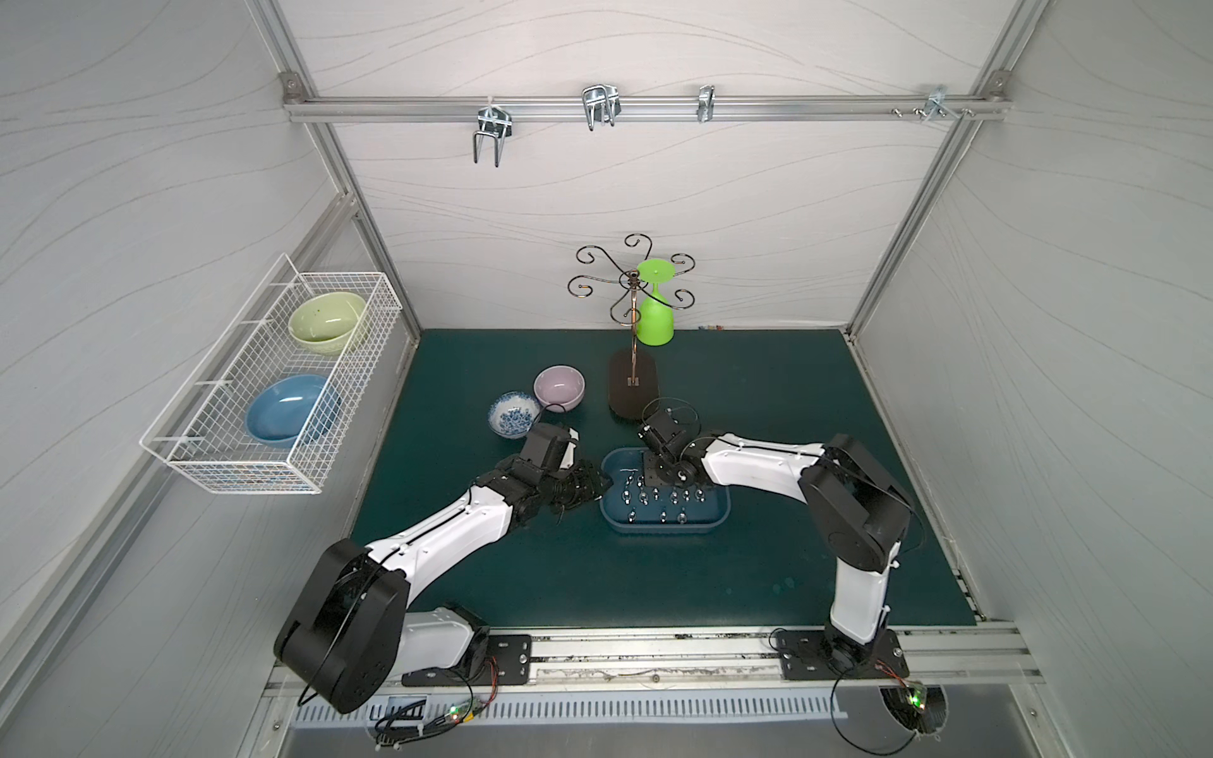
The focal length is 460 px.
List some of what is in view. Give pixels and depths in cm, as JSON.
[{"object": "green plastic goblet", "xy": [655, 316], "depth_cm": 94.7}, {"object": "blue plastic storage box", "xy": [631, 503], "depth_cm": 91.2}, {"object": "pink ceramic bowl", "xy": [558, 388], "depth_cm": 107.0}, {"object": "aluminium base rail", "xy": [895, 658], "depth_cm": 75.1}, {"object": "blue floral ceramic bowl", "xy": [515, 414], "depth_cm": 105.1}, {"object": "copper cup tree stand", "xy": [635, 372], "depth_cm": 107.8}]
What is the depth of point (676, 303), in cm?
83.3
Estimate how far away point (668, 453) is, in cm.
76.5
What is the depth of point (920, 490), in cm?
99.4
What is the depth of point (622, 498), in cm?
92.8
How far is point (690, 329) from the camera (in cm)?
126.4
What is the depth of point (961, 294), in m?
0.898
